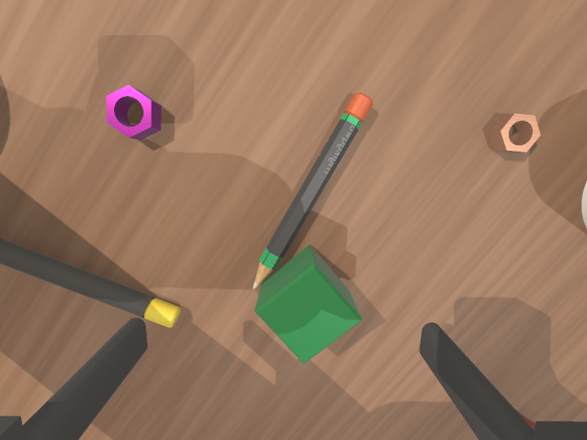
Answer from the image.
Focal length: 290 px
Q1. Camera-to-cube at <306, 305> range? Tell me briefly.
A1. 11.8 cm.

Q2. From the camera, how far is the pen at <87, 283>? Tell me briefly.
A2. It's 13.9 cm away.

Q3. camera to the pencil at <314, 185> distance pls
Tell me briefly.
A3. I'd say 13.2 cm.

